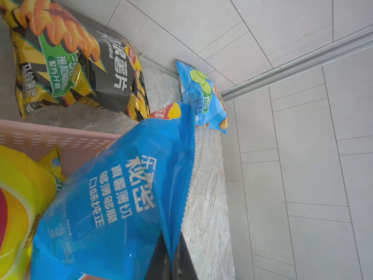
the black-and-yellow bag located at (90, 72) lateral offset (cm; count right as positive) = -10.5
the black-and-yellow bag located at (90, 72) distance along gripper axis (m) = 0.151
